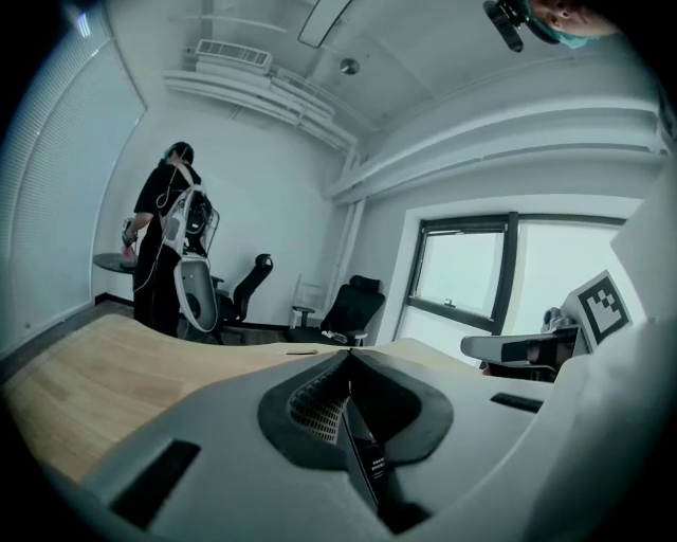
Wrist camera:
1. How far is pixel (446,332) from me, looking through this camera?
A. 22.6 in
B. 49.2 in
B.
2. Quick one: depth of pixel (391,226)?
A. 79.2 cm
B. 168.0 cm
B.
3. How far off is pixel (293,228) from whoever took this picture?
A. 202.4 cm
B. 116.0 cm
A.
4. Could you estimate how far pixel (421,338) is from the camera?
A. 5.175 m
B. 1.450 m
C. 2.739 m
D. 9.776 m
B.
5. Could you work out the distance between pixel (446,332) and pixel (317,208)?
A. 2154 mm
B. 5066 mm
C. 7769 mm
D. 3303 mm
A.
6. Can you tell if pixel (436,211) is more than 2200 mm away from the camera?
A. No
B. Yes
A.
